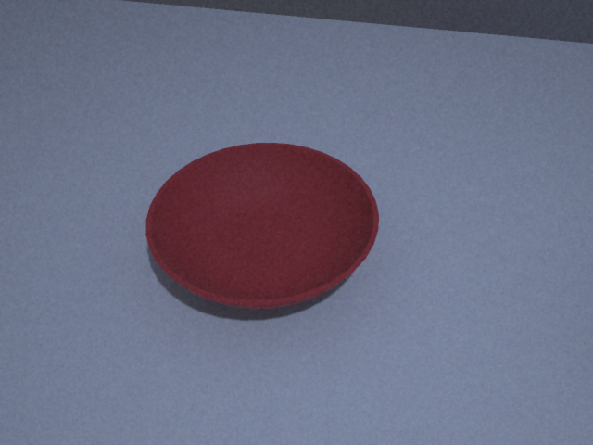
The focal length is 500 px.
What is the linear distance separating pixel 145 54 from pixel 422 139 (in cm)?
27.9

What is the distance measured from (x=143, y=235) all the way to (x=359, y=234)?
13.3 cm

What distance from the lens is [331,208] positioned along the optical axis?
30.6cm

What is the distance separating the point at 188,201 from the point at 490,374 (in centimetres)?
19.2

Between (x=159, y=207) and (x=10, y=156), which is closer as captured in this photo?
(x=159, y=207)

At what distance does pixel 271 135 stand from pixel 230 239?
11.5 centimetres

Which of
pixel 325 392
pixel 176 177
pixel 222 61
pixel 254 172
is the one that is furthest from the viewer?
pixel 222 61

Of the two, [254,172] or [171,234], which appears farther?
[254,172]

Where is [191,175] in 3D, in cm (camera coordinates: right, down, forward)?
(-6.5, -2.9, 30.4)

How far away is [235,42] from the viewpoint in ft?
1.627

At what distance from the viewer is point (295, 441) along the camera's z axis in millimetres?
217

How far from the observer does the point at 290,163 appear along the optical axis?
320 mm

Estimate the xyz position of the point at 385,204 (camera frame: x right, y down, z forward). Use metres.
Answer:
(0.059, -0.012, 0.326)

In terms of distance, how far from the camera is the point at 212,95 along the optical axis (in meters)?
0.424

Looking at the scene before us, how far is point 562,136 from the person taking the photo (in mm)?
380

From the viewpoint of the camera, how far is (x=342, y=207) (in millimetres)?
301

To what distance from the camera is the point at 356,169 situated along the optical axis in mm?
352
